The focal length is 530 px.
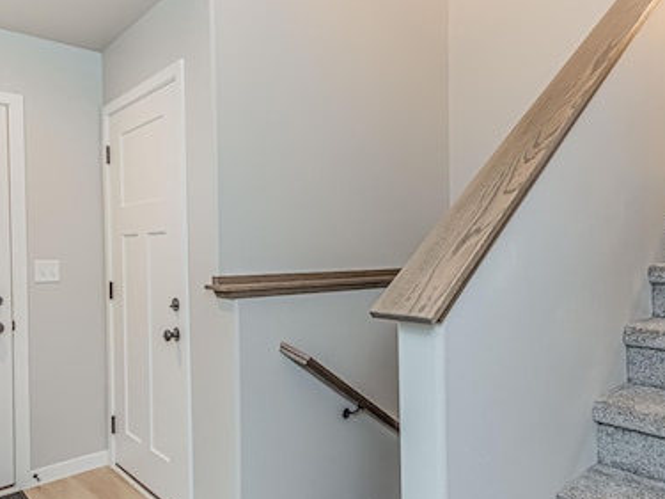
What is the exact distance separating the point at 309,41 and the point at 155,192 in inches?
39.5

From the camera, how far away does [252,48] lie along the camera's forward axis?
6.96ft

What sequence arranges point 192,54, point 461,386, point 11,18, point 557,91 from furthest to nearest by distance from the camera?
point 11,18 > point 192,54 > point 557,91 > point 461,386

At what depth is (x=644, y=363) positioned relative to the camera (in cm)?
170

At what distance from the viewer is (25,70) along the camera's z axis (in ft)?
9.13

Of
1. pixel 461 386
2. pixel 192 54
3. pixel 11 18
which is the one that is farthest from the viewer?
pixel 11 18

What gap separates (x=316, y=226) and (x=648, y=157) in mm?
1317

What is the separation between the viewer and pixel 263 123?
2141mm

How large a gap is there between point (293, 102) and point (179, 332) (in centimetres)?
112

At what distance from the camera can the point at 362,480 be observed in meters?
2.41

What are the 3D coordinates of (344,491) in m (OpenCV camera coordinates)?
(0.06, 1.08, 2.33)

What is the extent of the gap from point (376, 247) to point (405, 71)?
0.95 m

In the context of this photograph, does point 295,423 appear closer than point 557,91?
No

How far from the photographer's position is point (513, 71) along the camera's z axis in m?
2.78

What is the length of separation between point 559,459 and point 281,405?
1095mm

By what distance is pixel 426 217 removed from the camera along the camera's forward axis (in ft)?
9.48

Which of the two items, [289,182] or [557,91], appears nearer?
[557,91]

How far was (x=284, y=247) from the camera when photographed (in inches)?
86.6

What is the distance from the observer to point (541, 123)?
54.7 inches

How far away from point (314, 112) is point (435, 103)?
0.94m

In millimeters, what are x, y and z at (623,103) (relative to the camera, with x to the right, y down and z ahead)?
(964, -480, 1722)

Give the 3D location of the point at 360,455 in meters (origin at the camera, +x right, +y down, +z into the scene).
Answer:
(0.13, 0.95, 2.40)
